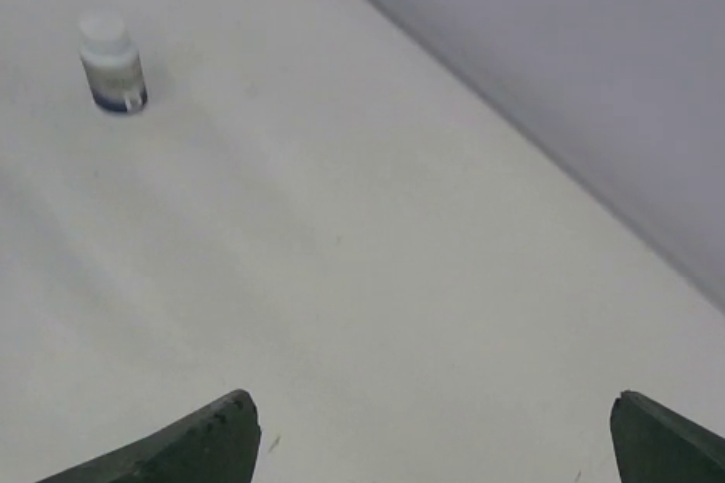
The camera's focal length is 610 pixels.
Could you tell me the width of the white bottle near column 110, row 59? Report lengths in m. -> 0.049
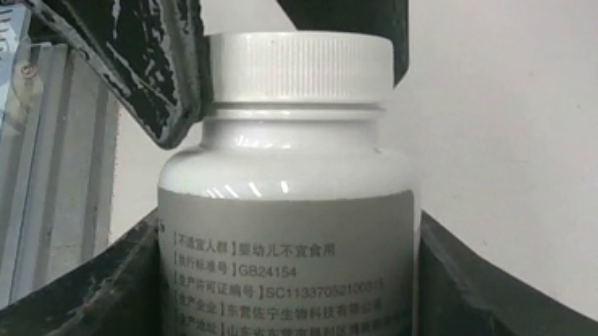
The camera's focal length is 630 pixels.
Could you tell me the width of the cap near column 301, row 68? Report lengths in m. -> 0.011
